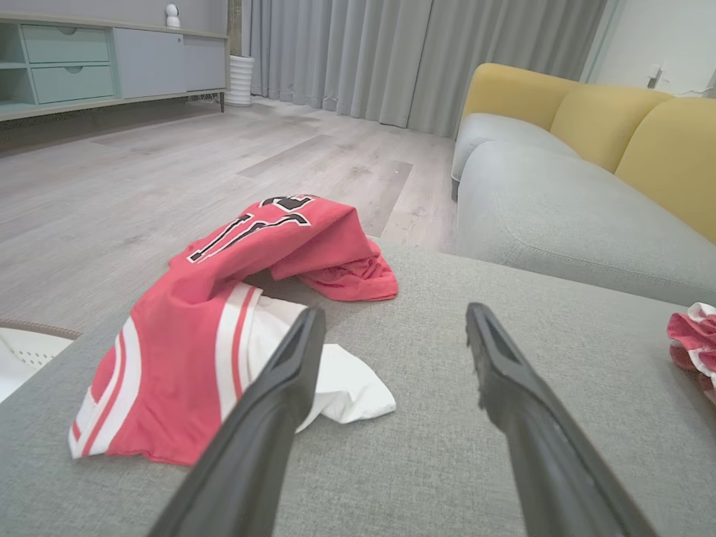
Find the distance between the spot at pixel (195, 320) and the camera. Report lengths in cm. Depth: 20.5 cm.
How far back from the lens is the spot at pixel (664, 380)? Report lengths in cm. 27.4 cm, roughly.
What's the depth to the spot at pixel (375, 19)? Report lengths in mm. The depth is 3271 mm.
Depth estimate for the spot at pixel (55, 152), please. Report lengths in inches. 64.4 in.
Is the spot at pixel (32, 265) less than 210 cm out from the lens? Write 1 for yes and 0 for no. 1
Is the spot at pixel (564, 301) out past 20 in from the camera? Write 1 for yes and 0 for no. 0
